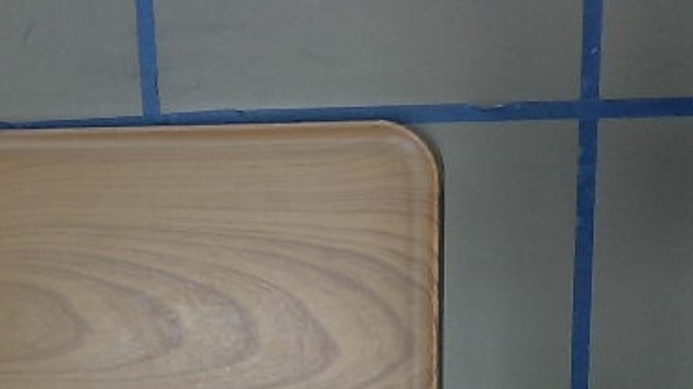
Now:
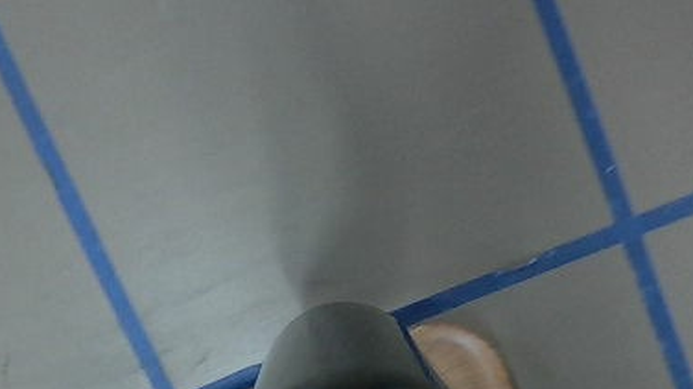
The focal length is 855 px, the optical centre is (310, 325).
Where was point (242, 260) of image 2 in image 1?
[258, 13]
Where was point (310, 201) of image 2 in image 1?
out of view
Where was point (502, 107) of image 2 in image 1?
out of view
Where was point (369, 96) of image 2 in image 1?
out of view
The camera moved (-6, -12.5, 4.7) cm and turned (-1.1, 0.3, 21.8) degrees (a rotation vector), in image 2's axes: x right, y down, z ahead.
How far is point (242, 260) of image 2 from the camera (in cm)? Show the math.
In image 1: (258, 13)
Lens distortion: small
Corrected for the turn = (258, 13) rotated by (1.1, -0.3, -21.8) degrees = (137, 37)
Disparity in y = 37 - 260 = -223 px
Pixels from centre = 37 - 325 = -288 px
Depth = (focal length * move down - pixels from centre * move ahead) / disparity = (855 * (-12.5) - (-288) * 4.7) / (-223) = (-10687.5 - (-1353.6)) / (-223) = -9333.9 / (-223) = 41.9 cm
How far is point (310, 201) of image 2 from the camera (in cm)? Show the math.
In image 1: out of view, so can't triangulate
Depth by eye ≈ 41.1 cm
